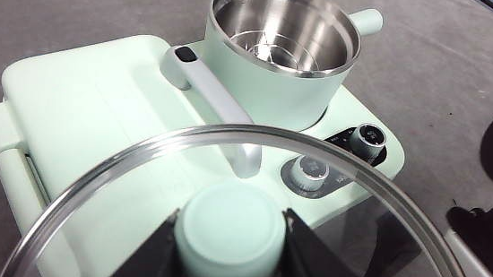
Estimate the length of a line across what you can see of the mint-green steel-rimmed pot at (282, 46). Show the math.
Actual span ≈ 14.3 cm
Edges: (206, 31), (346, 76)
Span in the image = √((346 - 206)² + (76 - 31)²) = 147 px
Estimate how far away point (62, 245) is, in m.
0.282
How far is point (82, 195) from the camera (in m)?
0.163
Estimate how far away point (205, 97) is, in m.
0.348
